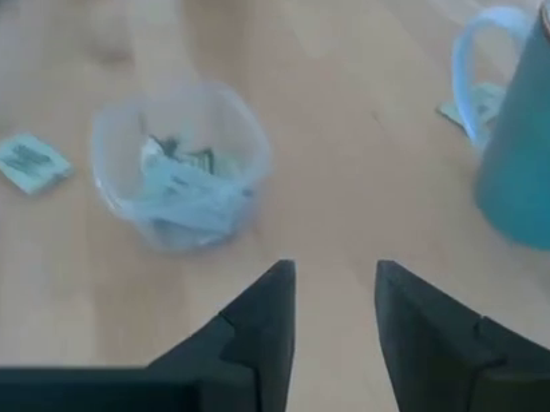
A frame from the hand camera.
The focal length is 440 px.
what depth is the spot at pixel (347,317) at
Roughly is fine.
22cm

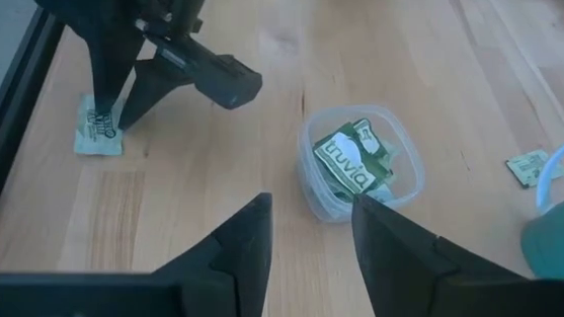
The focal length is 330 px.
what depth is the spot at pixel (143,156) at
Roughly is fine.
26cm

